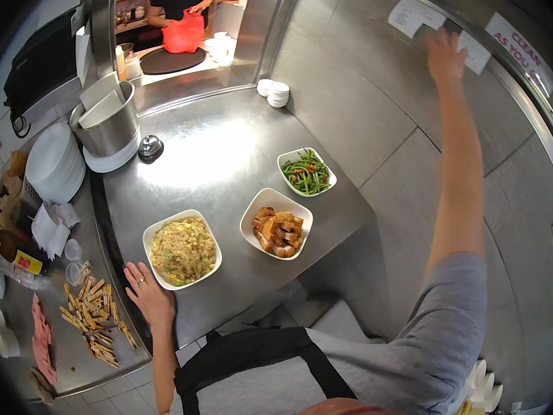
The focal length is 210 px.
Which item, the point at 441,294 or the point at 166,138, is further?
the point at 166,138

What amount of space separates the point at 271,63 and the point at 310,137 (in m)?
0.366

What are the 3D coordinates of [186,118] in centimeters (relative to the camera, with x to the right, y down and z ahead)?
(-30.7, -30.1, 62.7)

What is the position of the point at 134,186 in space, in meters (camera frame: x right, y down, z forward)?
(-0.379, -0.059, 0.471)

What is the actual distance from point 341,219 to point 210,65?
0.964m

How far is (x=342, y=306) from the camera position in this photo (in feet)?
2.945

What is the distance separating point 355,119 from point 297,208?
330mm

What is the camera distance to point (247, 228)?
0.467 m

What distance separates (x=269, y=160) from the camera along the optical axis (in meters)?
0.624

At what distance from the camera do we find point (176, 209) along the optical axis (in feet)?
1.559

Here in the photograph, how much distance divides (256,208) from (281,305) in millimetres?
1011

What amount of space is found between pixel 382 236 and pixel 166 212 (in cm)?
67.0

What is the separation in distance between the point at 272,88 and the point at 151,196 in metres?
0.563

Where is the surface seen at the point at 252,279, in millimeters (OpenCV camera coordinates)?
(-54, 160, 451)

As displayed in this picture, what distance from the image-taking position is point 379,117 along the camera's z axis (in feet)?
1.626

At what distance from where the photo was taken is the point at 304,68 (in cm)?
62.9

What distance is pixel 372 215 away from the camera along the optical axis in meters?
0.666

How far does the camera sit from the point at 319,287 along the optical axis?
1149mm

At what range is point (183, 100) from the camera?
657 mm
